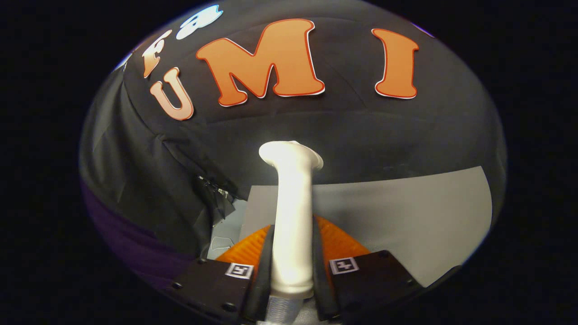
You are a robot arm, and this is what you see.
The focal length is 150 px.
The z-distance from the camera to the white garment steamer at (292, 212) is 11 cm.
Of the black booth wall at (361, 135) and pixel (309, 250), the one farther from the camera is the black booth wall at (361, 135).
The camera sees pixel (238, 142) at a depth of 59 cm.
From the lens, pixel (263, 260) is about 8 cm away.
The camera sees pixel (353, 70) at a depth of 29 cm.
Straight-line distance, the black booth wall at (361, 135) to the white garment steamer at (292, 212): 46 cm.
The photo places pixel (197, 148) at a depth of 67 cm.
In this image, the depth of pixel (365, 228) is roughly 15 cm.
